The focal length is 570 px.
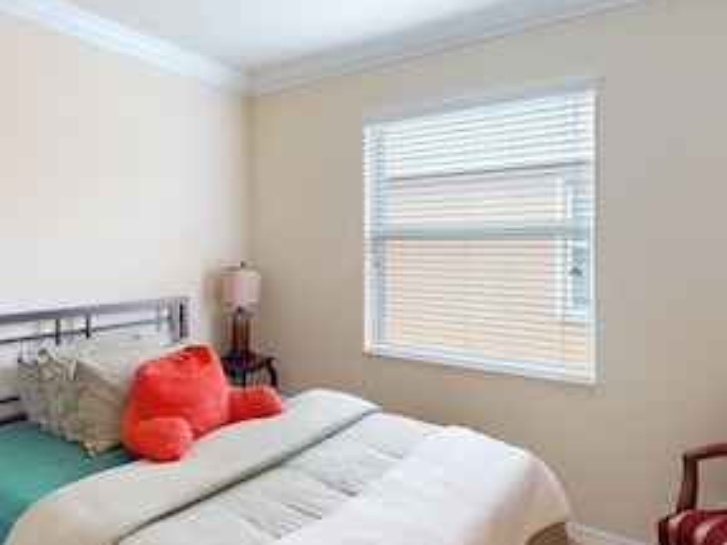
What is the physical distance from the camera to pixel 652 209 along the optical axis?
275 cm

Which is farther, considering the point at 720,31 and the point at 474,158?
the point at 474,158

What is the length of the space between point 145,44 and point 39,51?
2.16ft

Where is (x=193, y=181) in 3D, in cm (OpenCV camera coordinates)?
(-112, -59, 352)

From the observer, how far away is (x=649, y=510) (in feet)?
9.28

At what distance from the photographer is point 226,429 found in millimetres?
2274

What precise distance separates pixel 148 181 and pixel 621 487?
291cm

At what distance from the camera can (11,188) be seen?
97.6 inches

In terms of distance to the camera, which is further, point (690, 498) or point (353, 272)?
point (353, 272)

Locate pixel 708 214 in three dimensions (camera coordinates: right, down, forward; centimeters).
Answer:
(142, -26, 266)

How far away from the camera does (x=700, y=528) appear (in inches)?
87.5

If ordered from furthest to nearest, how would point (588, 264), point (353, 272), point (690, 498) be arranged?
point (353, 272)
point (588, 264)
point (690, 498)

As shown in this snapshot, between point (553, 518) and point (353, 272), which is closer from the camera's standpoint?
point (553, 518)

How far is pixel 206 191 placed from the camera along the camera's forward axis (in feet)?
11.9

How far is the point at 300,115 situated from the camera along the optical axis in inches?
146

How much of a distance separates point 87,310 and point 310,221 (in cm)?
151

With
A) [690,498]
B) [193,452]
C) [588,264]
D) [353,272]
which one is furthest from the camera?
[353,272]

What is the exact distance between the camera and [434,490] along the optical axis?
1.91 metres

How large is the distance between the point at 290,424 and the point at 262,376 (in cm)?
155

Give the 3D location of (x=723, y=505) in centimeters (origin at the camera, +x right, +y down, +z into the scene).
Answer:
(144, 95, 266)

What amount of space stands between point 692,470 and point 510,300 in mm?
1056

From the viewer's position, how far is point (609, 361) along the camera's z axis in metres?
2.87

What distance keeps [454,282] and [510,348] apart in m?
0.46
